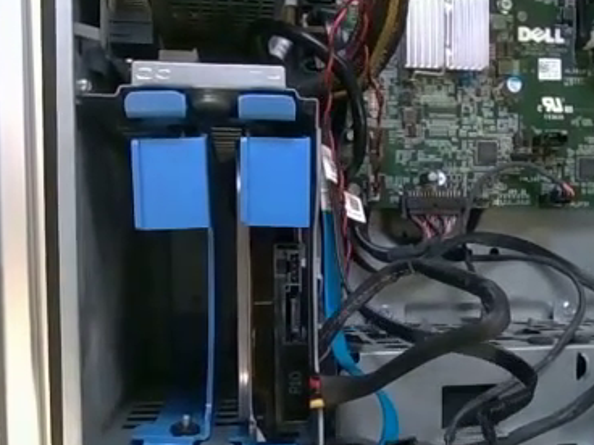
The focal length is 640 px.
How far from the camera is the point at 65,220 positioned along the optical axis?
0.174 m

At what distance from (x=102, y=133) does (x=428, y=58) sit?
19.2cm

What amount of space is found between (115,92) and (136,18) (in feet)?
0.103

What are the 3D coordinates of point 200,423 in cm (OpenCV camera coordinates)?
(-3.3, 7.0, 21.9)

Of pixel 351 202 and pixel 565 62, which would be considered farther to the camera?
pixel 565 62

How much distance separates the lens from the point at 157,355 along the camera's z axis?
1.029 ft

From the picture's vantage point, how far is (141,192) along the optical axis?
7.34 inches

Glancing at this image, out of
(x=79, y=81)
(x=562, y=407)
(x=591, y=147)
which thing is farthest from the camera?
(x=591, y=147)

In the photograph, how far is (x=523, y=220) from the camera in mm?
356

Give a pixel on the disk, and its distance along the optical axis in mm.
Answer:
[288,313], 191 mm

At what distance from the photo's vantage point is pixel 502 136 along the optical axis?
344 millimetres

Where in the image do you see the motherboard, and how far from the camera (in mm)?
[580,91], 351 mm

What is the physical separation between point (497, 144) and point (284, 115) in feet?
0.630

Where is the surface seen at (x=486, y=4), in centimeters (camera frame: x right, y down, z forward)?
(9.9, -11.4, 33.8)

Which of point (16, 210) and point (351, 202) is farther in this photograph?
point (16, 210)

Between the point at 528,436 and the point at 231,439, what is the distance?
4.88 inches

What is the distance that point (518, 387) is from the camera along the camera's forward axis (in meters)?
0.254

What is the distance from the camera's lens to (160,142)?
0.188 metres

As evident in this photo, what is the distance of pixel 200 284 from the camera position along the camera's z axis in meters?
0.323
